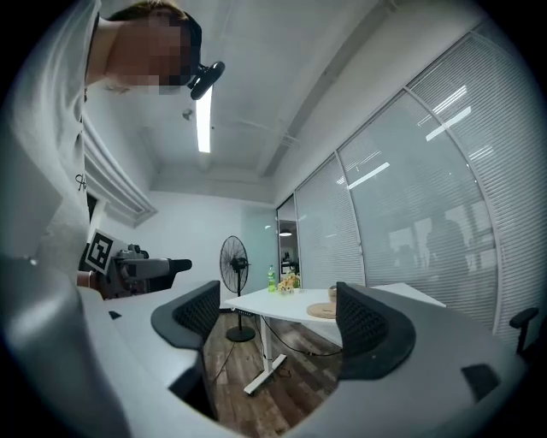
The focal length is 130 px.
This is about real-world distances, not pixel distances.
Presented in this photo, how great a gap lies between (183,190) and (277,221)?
2.35 metres

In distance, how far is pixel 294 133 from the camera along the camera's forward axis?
241.7 cm

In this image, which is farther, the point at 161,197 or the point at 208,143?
the point at 161,197

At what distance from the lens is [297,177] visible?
2.37 metres

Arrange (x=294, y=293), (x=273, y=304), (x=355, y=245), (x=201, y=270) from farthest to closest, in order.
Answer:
(x=201, y=270) > (x=355, y=245) > (x=294, y=293) > (x=273, y=304)

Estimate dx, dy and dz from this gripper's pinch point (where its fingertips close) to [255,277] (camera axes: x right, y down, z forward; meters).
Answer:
(-0.388, 1.161, 2.464)

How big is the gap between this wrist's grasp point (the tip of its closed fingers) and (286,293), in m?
1.02

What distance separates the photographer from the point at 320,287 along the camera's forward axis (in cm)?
158.1

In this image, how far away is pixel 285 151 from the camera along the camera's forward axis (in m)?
2.94

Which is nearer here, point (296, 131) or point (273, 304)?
point (273, 304)

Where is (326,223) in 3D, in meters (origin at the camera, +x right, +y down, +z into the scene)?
(0.679, 0.051, 1.645)

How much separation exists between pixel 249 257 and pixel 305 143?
2.54 meters

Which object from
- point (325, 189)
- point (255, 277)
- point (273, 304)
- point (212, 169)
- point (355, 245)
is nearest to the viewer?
point (273, 304)

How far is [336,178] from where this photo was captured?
1513 millimetres

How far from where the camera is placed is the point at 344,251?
1.32 m

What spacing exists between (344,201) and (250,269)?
2173mm

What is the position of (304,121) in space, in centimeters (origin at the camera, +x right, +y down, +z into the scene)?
(59.4, -194.7, 217.8)

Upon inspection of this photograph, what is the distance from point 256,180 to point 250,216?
1.06m

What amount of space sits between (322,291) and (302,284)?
1.14m

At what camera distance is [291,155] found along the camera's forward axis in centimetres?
265.1

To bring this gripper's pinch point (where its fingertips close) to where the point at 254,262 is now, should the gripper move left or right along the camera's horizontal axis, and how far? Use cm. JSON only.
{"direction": "left", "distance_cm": 42.9}

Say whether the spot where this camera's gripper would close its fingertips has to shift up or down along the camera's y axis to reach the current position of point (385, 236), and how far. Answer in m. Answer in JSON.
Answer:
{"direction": "down", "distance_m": 0.090}

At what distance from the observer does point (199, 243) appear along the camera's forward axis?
2.37m

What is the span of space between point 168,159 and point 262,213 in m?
2.70

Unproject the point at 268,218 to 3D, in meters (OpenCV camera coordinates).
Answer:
(-0.144, -0.031, 3.099)

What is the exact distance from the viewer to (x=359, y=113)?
3.613 feet

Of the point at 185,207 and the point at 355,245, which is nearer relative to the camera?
the point at 355,245
